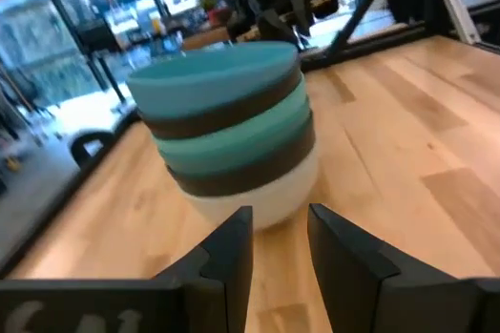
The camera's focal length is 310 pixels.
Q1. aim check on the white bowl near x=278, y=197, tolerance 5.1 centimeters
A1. Nope

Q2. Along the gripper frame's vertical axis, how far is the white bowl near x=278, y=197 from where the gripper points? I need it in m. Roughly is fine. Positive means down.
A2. 0.06

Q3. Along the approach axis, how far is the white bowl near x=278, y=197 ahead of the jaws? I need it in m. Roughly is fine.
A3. 0.15

